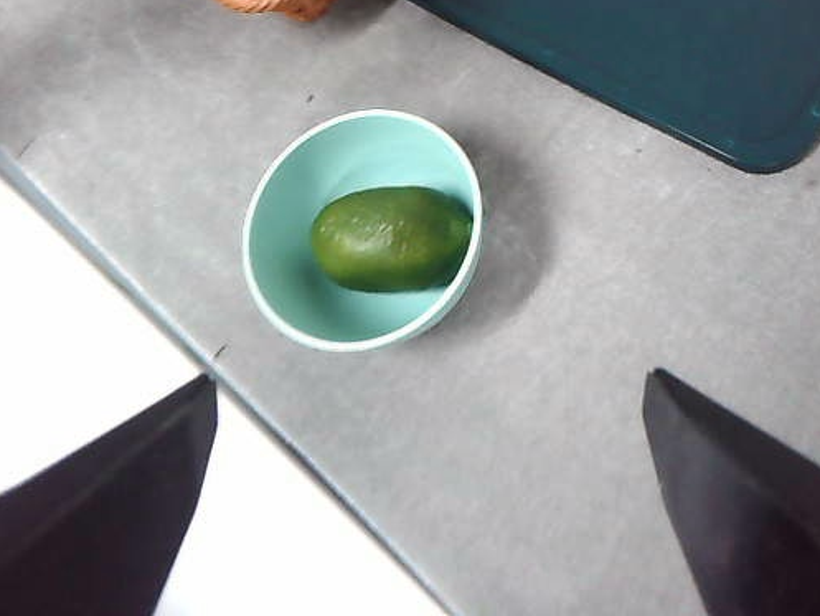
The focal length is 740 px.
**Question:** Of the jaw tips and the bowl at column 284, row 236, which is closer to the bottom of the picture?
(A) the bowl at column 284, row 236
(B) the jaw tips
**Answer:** B

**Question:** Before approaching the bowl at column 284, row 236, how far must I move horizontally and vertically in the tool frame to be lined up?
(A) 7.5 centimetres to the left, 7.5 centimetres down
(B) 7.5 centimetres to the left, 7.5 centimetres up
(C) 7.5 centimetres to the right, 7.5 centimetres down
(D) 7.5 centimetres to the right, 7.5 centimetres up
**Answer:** A

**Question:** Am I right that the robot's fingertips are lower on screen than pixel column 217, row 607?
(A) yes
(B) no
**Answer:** B

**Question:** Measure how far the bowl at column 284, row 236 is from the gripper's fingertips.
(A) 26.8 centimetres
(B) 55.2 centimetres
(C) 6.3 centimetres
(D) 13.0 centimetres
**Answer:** A

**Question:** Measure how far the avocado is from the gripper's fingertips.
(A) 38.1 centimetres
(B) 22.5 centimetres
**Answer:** B

